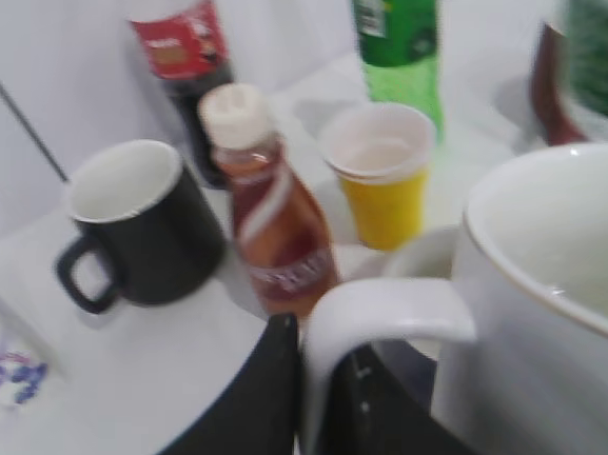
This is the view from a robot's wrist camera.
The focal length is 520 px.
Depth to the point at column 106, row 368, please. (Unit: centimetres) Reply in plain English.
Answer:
34.9 cm, roughly.
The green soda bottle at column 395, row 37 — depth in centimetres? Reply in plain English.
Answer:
34.5 cm from the camera.
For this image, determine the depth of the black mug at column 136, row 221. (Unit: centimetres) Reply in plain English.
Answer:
The depth is 32.3 cm.
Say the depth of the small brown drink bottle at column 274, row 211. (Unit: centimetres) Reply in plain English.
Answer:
Somewhere near 27.5 cm.
